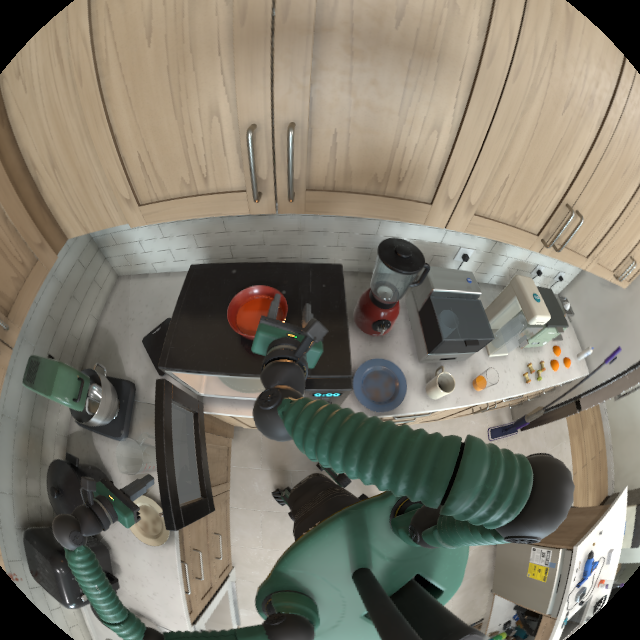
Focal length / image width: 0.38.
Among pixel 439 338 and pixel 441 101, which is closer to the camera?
pixel 441 101

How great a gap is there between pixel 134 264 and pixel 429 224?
4.263ft

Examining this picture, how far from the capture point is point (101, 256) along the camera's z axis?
0.859 metres

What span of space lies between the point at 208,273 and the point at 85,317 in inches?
31.39

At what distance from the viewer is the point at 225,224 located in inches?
33.25

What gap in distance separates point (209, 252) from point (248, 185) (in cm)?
66.3

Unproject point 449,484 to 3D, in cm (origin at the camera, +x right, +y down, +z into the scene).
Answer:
(10.2, 12.9, 14.1)

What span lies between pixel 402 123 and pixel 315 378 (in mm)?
543

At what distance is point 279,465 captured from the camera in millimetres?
1416

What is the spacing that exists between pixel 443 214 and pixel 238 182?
0.434 meters

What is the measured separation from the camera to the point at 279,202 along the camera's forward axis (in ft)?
1.444

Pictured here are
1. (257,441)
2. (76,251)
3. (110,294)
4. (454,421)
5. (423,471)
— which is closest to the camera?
(423,471)

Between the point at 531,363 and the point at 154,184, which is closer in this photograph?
the point at 154,184

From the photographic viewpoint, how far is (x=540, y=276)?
106.1cm

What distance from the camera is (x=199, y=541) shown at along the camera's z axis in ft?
2.207

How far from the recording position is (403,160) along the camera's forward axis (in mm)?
364

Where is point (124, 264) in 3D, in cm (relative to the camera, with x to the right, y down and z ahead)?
(-101.9, -28.9, 95.8)

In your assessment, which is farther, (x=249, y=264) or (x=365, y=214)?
(x=249, y=264)

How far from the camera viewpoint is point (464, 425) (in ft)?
5.237

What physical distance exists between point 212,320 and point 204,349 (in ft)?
0.275

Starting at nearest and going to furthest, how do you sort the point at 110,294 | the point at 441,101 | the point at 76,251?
1. the point at 441,101
2. the point at 76,251
3. the point at 110,294

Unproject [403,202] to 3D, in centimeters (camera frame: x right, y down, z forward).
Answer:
(17.0, -24.0, 43.7)

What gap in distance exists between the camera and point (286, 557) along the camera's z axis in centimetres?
36.4
